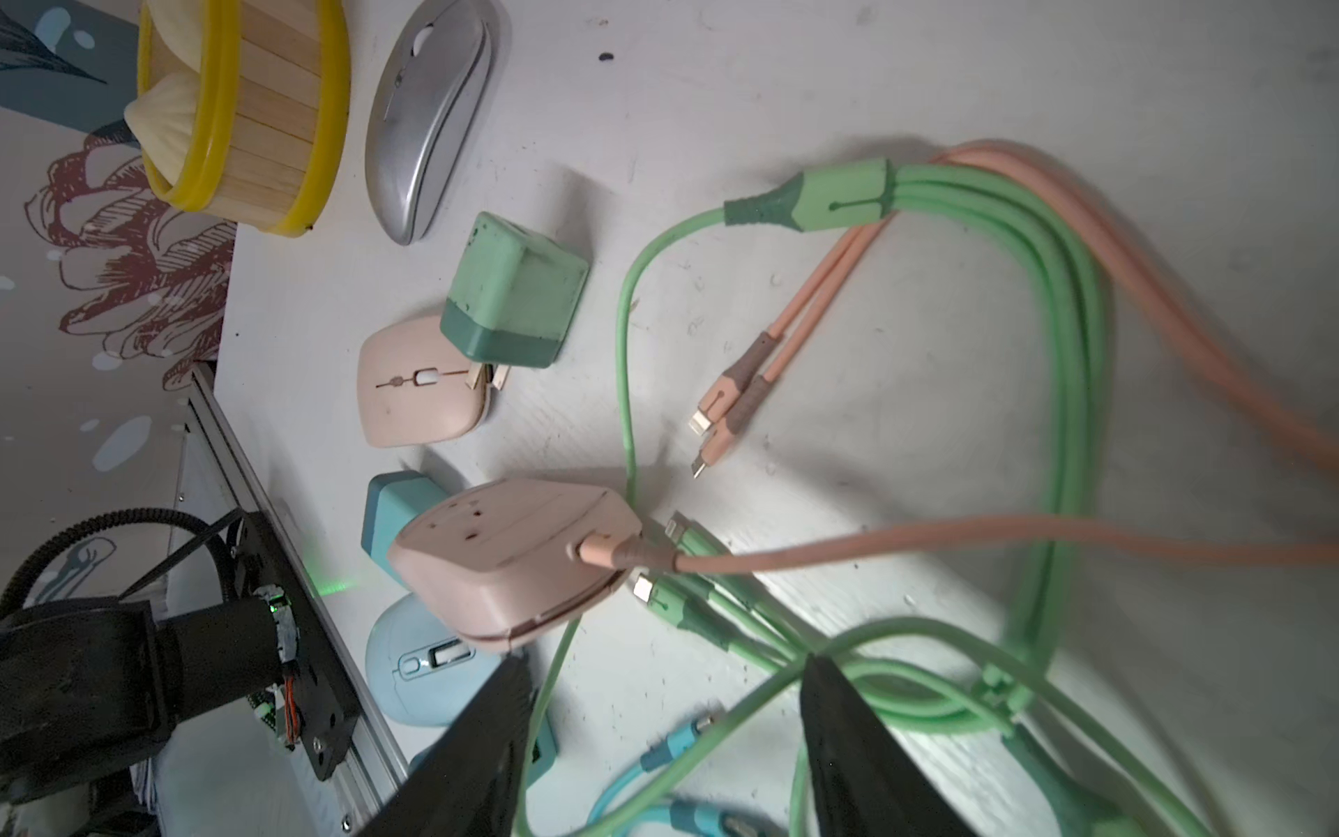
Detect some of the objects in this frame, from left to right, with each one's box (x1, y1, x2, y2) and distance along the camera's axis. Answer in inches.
- yellow wooden basket: [137, 0, 350, 236]; 10.9 in
- pink computer mouse: [357, 315, 489, 448]; 8.6 in
- blue charger: [361, 471, 557, 783]; 8.0 in
- gray computer mouse: [365, 0, 493, 245]; 8.3 in
- blue computer mouse: [365, 594, 501, 727]; 8.0 in
- pink charger: [387, 478, 642, 651]; 5.2 in
- green charger: [440, 212, 589, 368]; 6.5 in
- green charging cable: [536, 161, 1209, 837]; 4.2 in
- pink charging cable: [695, 141, 1339, 471]; 4.0 in

